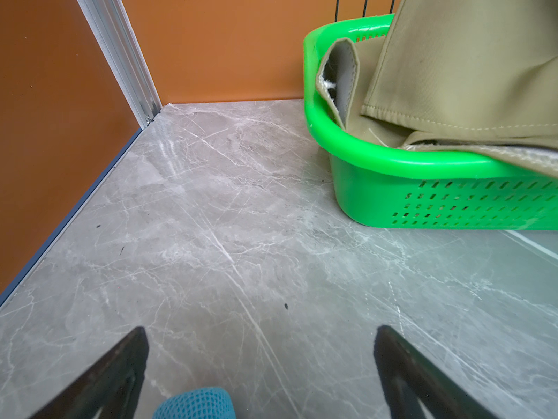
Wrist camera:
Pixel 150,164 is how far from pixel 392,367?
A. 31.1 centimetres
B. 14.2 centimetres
A
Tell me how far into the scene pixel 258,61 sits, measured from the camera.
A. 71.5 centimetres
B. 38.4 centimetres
B
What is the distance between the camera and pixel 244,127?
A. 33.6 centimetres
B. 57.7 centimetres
A
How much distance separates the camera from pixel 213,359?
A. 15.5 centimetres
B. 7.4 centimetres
A
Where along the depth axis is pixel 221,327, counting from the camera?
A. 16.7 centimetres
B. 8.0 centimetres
A
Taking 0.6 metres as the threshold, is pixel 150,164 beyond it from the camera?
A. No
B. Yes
A
